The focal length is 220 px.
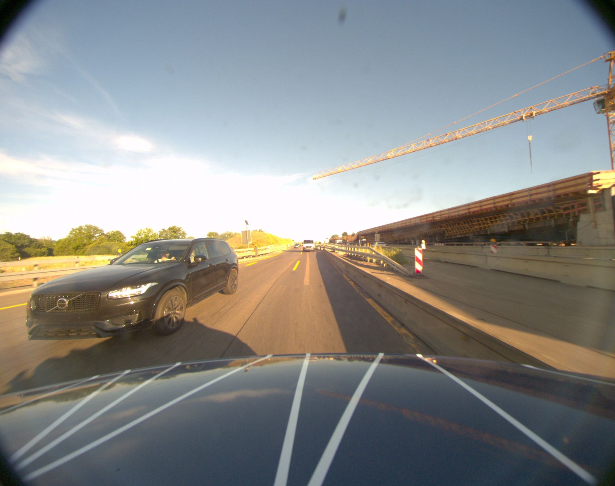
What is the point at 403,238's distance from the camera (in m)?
49.7

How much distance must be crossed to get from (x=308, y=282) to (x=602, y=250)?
19.1 metres

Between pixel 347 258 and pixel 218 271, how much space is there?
17606 mm

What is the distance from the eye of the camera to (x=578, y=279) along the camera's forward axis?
6.55m

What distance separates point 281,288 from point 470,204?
1142 inches

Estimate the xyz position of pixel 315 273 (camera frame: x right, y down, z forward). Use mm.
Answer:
(382, 1541, 11631)

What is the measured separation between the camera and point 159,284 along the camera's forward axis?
369cm

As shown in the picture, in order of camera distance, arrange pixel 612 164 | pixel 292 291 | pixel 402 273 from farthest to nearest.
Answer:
1. pixel 612 164
2. pixel 402 273
3. pixel 292 291

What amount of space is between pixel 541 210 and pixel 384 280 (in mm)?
24715

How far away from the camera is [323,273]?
1142cm

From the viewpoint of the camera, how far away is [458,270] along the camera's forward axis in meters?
11.2

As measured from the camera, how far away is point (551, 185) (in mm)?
18180

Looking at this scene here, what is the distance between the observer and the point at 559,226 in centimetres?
2116

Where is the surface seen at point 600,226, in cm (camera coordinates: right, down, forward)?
(2141, -142, 1586)

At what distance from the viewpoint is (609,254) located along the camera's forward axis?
13310 millimetres

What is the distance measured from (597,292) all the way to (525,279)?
244cm

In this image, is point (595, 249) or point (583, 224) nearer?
point (595, 249)

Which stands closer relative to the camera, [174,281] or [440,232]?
[174,281]

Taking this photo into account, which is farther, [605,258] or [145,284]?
[605,258]

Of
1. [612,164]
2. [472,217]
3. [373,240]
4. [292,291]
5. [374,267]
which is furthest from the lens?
[373,240]

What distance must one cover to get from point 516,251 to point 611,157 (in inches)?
1423

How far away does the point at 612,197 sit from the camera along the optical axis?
15.2 m

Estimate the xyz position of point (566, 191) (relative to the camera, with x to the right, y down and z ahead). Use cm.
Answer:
(2049, -429, 1717)
